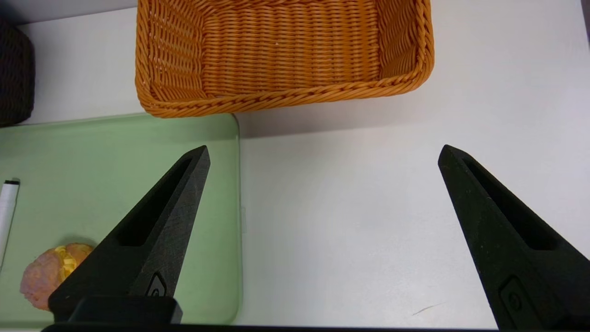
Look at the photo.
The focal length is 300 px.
Which has more distance from the camera: the point at (52, 235) or the point at (547, 130)? -> The point at (52, 235).
The point at (193, 66) and the point at (52, 235): distance? -> 296 millimeters.
camera to the point at (193, 66) distance pls -> 377 millimeters.
What's the camera's distance to the point at (308, 216)? -> 353 millimeters.
In this picture, how far from the camera is the point at (86, 224)? -> 392 millimeters.
Report the depth value at the point at (498, 140). -> 335 millimeters.
